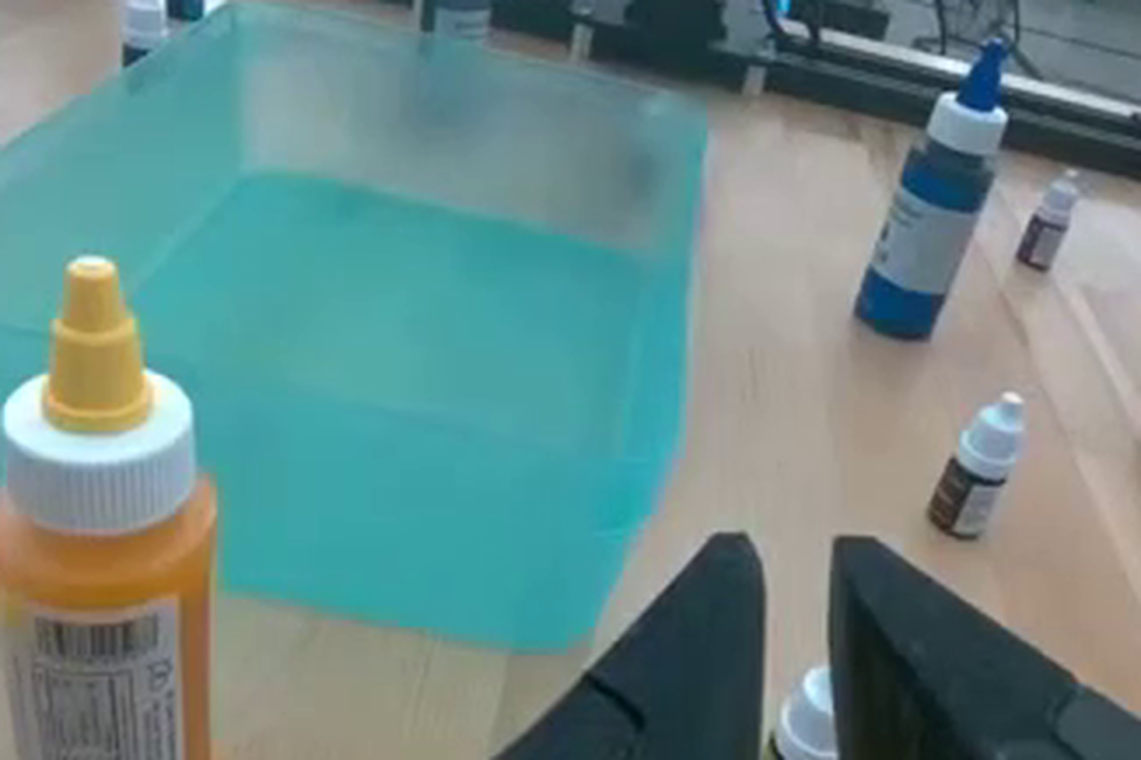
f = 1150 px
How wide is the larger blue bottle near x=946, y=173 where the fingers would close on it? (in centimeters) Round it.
3

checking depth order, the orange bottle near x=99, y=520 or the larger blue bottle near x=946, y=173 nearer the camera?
orange bottle

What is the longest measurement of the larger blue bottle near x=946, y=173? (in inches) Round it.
5

